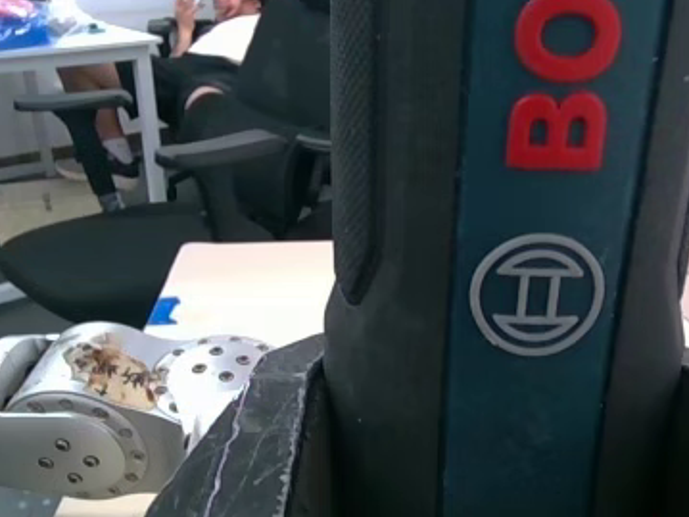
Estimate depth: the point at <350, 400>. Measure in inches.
2.9

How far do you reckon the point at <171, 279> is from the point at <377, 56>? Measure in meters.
0.593

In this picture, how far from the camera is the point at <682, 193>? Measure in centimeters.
6.2

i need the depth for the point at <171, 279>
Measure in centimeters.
63.7

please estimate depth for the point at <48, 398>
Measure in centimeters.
28.6

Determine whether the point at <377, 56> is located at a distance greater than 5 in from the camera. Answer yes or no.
No.

